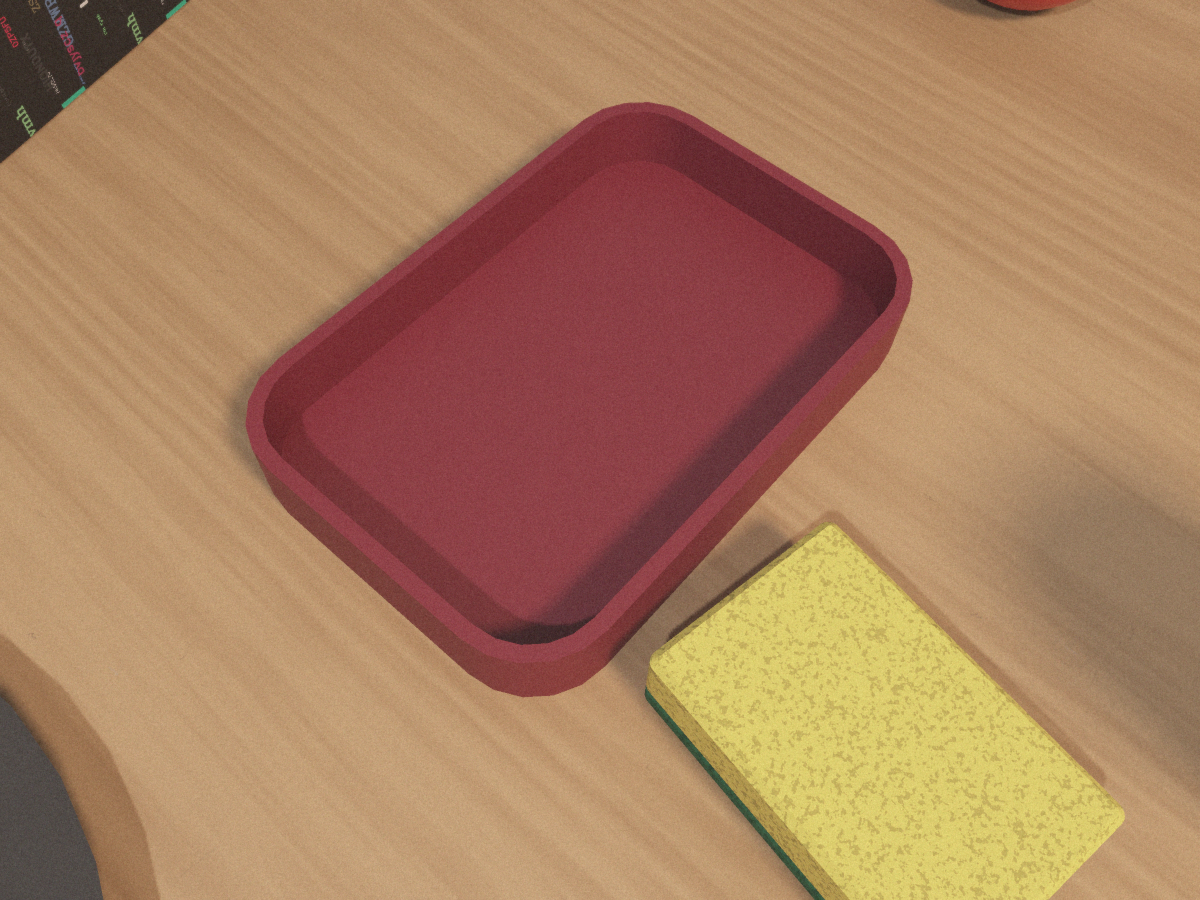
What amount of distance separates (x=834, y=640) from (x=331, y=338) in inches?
5.97

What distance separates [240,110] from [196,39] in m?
0.041

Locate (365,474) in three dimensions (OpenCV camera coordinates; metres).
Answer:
(-0.063, 0.007, 0.298)

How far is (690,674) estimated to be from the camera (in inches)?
9.78

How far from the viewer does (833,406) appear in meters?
0.305

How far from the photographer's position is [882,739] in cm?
24.2

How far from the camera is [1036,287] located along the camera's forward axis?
0.340 m

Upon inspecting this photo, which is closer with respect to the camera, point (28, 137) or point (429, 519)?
point (429, 519)

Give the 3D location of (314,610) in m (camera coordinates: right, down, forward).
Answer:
(-0.072, 0.040, 0.281)

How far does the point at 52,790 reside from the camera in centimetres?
24.1

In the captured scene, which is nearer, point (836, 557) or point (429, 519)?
point (836, 557)

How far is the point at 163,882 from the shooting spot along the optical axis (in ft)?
0.811

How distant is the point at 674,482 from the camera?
299mm

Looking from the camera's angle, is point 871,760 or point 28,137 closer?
point 871,760

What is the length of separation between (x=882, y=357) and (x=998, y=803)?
0.130m

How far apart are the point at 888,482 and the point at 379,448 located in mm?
139

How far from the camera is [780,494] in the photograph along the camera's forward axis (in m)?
0.301
